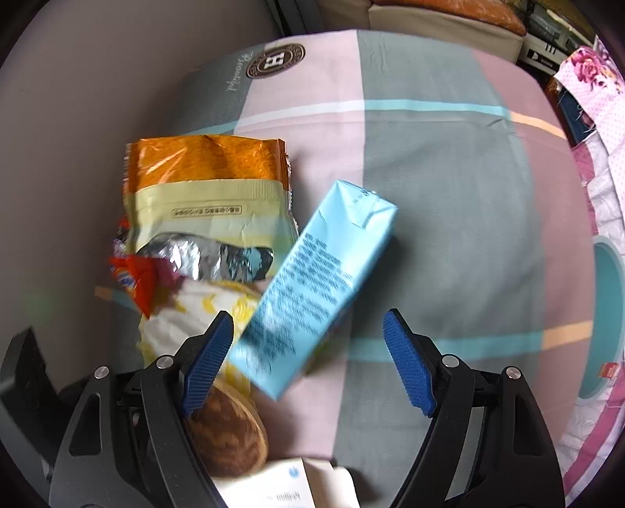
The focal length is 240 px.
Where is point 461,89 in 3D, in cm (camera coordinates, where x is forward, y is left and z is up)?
(16.8, -15.8, 16.9)

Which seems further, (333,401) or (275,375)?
(333,401)

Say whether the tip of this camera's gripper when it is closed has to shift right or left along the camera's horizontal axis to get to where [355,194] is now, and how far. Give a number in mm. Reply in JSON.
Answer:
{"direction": "right", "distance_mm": 24}

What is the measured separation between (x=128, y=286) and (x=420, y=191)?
25.7cm

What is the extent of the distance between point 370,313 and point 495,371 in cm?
11.0

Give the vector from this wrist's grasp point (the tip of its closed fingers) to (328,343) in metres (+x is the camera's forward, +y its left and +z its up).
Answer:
(0.027, -0.012, -0.026)

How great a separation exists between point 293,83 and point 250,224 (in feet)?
0.62

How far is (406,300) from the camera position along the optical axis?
0.15 metres

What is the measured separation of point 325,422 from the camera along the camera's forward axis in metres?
0.14

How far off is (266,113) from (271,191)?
0.13 m

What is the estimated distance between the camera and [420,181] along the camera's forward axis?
0.535 feet

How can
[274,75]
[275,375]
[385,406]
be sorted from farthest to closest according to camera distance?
[274,75]
[385,406]
[275,375]

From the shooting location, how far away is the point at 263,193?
0.15 meters

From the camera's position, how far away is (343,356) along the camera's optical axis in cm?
15.2

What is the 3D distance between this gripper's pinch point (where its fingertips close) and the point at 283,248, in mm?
49

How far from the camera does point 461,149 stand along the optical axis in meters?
0.16

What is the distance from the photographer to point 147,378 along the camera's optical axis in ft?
0.20

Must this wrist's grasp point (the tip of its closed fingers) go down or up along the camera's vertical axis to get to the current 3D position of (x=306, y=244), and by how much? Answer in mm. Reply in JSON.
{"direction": "up", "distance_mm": 41}

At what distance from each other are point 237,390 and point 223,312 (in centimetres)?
8.9

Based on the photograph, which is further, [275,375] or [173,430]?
[275,375]

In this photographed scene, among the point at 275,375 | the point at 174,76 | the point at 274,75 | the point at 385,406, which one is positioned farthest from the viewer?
the point at 174,76

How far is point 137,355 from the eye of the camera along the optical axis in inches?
7.83

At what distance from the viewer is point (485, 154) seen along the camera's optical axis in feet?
0.49

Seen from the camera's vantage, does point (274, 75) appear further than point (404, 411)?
Yes

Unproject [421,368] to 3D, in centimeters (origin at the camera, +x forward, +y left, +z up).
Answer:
(7.1, -3.9, -4.1)

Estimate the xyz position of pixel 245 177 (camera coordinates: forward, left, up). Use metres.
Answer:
(0.150, 0.042, 0.049)

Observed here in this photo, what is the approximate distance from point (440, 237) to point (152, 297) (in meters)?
0.24
